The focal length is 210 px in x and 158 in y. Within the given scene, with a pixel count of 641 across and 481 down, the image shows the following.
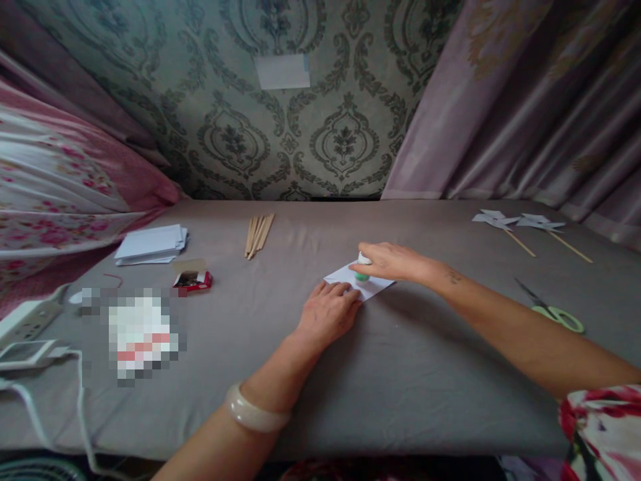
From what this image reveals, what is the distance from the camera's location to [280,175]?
2.610 feet

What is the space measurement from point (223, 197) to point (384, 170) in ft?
2.119

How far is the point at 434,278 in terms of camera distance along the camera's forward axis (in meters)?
0.248

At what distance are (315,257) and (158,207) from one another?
0.547 m

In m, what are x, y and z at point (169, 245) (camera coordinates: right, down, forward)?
(-0.333, 0.015, 0.485)

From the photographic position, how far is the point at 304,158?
0.745 metres

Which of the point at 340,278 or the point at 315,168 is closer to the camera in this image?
the point at 340,278

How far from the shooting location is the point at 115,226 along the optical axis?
543mm

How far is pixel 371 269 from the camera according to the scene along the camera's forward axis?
318 mm

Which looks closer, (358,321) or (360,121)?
(358,321)

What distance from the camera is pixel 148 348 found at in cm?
34.1

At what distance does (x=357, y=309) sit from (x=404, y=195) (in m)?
0.584

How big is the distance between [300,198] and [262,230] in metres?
0.375

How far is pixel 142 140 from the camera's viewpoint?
629 millimetres

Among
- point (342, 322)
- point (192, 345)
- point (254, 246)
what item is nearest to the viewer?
point (342, 322)

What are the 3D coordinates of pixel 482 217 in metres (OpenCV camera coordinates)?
(0.480, -0.088, 0.616)

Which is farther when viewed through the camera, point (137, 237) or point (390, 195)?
point (390, 195)

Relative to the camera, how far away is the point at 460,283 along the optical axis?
0.237 metres

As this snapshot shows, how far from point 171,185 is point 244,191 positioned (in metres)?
0.237

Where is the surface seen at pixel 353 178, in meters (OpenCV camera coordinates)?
(0.124, -0.304, 0.797)

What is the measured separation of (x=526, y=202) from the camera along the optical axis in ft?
2.483

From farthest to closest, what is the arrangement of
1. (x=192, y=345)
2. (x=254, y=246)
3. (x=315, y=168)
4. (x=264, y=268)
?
(x=315, y=168) > (x=254, y=246) > (x=264, y=268) > (x=192, y=345)

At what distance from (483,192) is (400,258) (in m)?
0.698
